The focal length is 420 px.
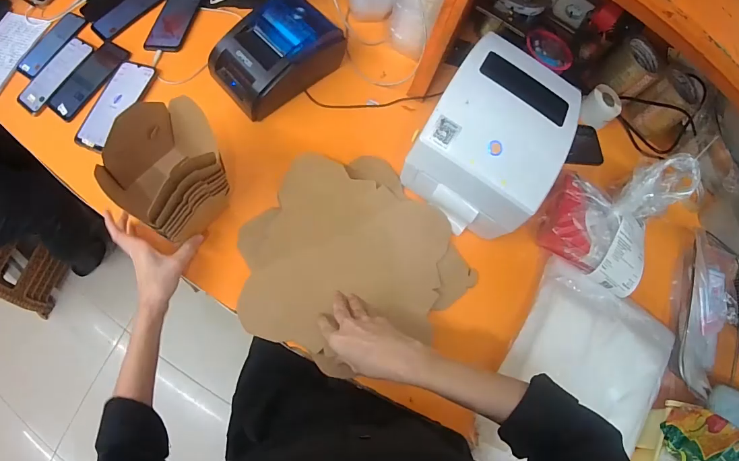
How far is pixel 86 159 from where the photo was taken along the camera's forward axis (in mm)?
524

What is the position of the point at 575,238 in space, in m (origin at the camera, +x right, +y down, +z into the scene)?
(0.302, 0.017, 0.555)

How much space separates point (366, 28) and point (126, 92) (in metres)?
0.427

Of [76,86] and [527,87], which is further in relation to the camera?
[76,86]

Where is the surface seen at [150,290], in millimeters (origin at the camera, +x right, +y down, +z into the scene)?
(-248, 74, 424)

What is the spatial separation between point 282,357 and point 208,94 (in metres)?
0.412

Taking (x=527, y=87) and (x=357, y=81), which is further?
(x=357, y=81)

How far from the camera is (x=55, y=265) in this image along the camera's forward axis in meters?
1.140

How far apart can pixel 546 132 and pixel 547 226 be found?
0.562 feet

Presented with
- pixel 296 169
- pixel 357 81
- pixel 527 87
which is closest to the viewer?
pixel 527 87

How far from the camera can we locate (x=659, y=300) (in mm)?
641

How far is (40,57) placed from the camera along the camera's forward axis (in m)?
0.561

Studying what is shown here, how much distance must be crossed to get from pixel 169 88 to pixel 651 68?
0.901m

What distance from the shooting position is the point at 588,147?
0.698m

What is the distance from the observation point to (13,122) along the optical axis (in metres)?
0.514

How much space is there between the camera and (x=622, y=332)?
529 millimetres

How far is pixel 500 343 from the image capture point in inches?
21.27

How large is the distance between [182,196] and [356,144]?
310mm

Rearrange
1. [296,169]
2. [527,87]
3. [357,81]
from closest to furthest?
[527,87] < [296,169] < [357,81]

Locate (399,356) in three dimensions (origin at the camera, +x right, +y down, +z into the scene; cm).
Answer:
(3.1, 12.4, 39.3)

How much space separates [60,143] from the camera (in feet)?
1.703

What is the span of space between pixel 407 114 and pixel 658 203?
1.385 ft
